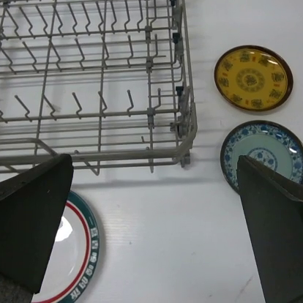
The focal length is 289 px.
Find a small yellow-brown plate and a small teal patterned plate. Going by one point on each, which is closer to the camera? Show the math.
Small yellow-brown plate: at (253, 78), depth ~ 56.9 cm
Small teal patterned plate: at (264, 154), depth ~ 50.5 cm
Comparison: 50.5 < 56.9
Answer: small teal patterned plate
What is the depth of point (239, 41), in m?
0.610
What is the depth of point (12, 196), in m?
0.093
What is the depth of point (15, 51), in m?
0.585
